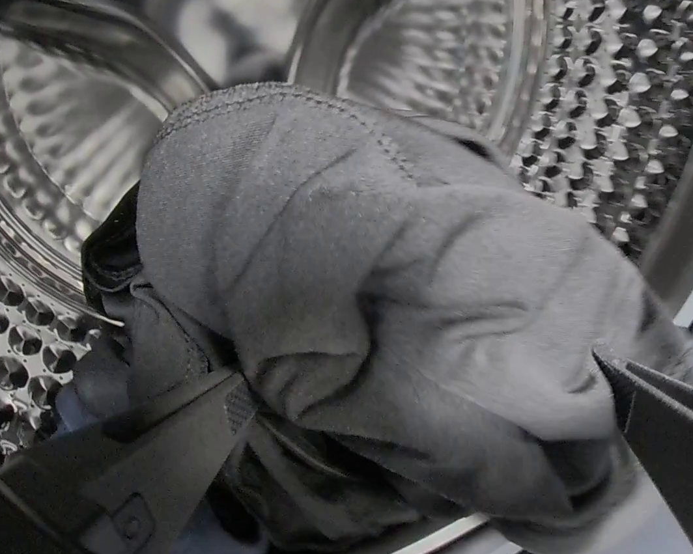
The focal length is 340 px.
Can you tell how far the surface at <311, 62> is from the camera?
0.171 m.
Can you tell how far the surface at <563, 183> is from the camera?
0.235 m.
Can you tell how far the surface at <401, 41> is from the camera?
0.193 m.
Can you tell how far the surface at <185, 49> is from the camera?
0.158 m.
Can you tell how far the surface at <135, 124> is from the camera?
0.181 m.
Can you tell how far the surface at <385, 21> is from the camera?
0.179 m.
